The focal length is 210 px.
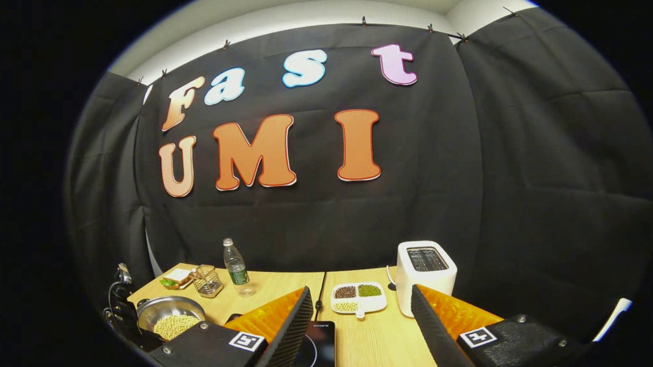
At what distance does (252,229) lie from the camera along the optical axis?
760 mm

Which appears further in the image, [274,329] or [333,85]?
[333,85]

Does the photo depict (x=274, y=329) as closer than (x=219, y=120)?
Yes

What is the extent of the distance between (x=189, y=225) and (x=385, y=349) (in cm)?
93.7

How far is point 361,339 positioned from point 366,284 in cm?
23.0

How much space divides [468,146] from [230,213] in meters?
1.037

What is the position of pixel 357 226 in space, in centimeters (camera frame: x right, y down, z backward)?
(11.5, 18.2, -73.1)

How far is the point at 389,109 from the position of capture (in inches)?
27.85

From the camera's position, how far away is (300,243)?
0.748m

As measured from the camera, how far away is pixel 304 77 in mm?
726

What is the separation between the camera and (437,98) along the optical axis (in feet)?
2.260

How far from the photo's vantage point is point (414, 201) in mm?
712

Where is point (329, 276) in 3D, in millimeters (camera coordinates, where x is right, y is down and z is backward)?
(3, 365, -636)

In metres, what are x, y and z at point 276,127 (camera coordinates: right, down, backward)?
(-0.195, -0.246, -0.735)

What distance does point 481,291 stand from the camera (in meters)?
0.582

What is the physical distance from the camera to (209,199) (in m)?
0.761

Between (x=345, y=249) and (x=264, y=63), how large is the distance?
986 millimetres

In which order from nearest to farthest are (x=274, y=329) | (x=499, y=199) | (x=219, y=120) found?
1. (x=274, y=329)
2. (x=499, y=199)
3. (x=219, y=120)

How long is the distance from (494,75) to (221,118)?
1.224 metres

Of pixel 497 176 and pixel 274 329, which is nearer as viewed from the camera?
pixel 274 329

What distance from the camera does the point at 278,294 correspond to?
54.4cm

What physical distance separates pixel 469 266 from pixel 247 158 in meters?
1.113

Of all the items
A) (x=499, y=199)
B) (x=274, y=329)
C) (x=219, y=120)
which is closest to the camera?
(x=274, y=329)
